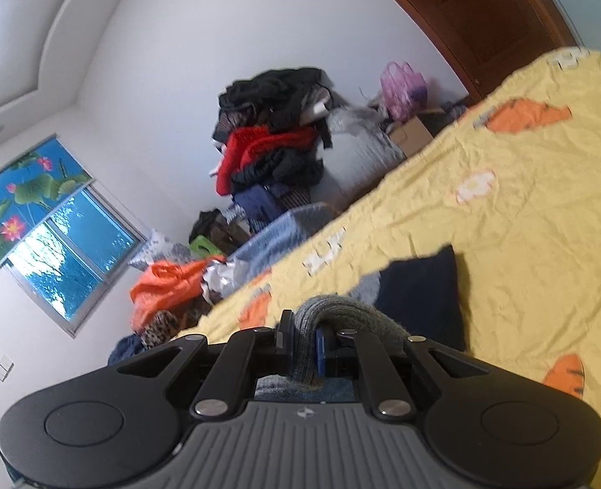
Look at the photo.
Which one is deeper in the image, the point at (x=348, y=107) or the point at (x=77, y=115)?
the point at (x=77, y=115)

Distance, the point at (x=348, y=107) to the point at (x=77, y=115)?
2.80 meters

Please report the distance between the lens and the point at (x=516, y=25).
1.31 meters

